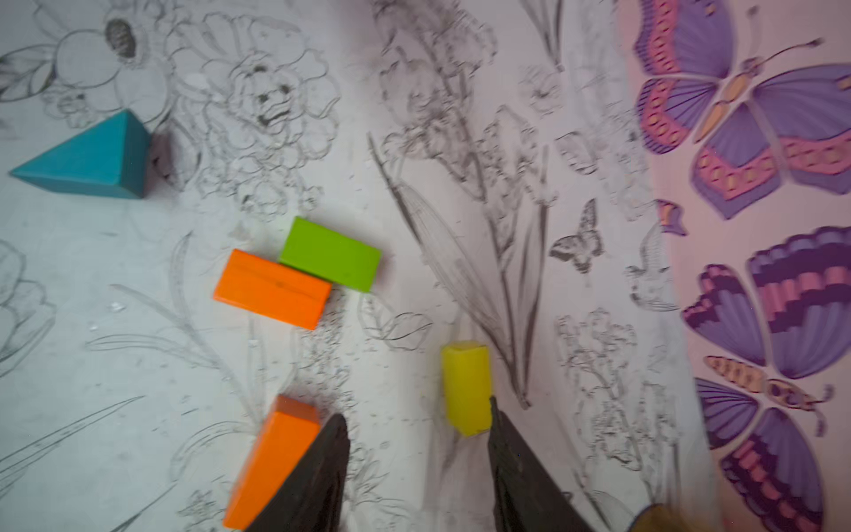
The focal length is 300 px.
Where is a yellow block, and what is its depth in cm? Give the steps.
Position in the image: (468, 386)
Edge pixels: (443, 391), (491, 387)
Size in the image = sqrt((491 - 443)^2 + (391 - 387)^2) = 48 px
Real size: about 3.8 cm
Depth = focal length * real size / size in the image = 300 * 3.8 / 48 = 23.8 cm
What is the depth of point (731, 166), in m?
0.352
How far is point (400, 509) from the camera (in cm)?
23.2
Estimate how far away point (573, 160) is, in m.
0.339
